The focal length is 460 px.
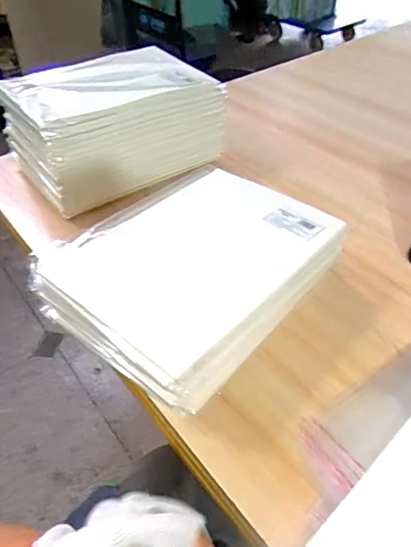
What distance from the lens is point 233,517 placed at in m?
0.370

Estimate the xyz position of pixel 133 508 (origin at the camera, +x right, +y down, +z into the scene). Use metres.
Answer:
(-0.054, 0.179, 0.348)

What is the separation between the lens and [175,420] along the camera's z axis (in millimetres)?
424

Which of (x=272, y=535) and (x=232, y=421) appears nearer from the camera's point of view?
(x=272, y=535)

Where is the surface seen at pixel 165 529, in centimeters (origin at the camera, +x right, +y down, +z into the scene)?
(-2.8, 18.5, 32.7)

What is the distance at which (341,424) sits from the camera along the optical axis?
16.12 inches

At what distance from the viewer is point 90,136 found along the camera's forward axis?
2.004 feet

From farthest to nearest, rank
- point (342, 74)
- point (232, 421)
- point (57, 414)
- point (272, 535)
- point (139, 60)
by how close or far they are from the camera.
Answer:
point (57, 414)
point (342, 74)
point (139, 60)
point (232, 421)
point (272, 535)

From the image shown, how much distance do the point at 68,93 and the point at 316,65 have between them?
1.983 feet

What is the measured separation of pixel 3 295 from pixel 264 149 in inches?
51.89

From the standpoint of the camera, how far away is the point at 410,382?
1.418 feet

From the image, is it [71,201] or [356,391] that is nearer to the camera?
[356,391]

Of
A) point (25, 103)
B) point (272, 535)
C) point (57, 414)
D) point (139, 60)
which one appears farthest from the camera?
point (57, 414)

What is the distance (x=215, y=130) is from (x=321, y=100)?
345 mm

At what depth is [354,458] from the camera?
38.3 cm

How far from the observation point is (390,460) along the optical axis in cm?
37.1

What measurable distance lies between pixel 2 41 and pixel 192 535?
2.765 metres

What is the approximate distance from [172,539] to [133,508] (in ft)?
0.132

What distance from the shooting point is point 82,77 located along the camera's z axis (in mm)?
691

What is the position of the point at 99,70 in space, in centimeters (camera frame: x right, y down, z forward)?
(-15.3, -29.7, 70.4)

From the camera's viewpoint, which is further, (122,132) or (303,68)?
(303,68)

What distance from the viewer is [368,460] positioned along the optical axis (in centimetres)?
37.9

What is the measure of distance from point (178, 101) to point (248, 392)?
415 millimetres
